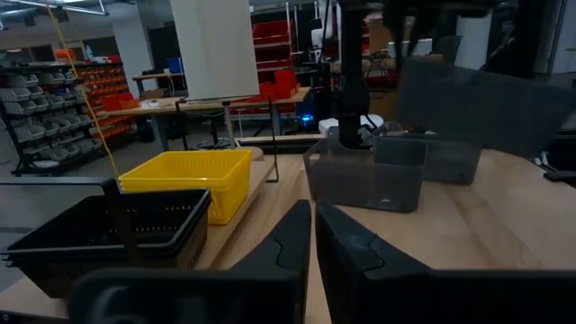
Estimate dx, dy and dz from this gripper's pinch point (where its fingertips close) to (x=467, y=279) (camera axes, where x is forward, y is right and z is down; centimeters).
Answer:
(-7.4, 1.1, -0.5)

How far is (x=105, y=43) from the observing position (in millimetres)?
4283

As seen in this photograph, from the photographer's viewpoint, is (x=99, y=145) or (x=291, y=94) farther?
(x=99, y=145)

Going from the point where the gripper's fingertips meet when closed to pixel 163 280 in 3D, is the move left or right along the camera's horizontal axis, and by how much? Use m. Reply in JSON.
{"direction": "left", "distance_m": 0.025}

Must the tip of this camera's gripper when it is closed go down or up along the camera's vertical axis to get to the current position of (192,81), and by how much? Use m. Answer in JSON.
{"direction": "up", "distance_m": 0.192}

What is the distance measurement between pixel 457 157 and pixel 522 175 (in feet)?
0.488

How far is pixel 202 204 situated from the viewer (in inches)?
12.43

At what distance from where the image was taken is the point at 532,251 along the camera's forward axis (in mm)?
346

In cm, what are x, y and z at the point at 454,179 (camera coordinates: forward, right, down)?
(53.3, 30.3, 2.7)

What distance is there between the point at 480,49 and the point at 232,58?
4525 mm

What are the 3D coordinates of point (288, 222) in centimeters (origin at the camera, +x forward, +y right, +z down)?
(8.3, -0.1, 1.6)

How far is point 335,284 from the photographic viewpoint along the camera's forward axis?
79mm

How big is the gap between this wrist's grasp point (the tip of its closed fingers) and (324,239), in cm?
2.1

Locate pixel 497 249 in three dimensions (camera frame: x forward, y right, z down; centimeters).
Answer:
(35.4, 25.4, 10.4)

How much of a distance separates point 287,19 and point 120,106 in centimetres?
209.1

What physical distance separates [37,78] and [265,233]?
4.053m

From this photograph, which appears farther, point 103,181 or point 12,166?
point 12,166

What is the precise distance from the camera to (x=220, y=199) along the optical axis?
0.361 metres

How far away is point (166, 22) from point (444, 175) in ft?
15.304

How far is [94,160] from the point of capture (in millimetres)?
3607

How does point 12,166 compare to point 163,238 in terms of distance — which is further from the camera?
point 12,166

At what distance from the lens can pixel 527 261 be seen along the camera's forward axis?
12.99 inches

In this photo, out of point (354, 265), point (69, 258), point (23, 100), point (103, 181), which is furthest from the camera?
point (23, 100)

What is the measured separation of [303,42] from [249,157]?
3.458m

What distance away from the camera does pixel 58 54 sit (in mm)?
3620

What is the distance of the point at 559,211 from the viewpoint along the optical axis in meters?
0.423

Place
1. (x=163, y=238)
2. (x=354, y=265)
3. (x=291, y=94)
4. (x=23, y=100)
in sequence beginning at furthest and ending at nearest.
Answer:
(x=23, y=100)
(x=291, y=94)
(x=163, y=238)
(x=354, y=265)
